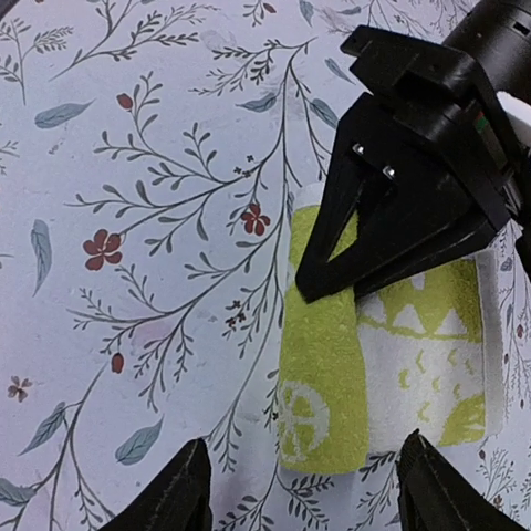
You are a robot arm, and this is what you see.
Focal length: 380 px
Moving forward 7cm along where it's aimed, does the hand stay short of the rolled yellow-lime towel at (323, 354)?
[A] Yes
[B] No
B
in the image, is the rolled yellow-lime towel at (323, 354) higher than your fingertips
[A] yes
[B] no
A
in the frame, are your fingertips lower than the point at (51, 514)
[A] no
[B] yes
A
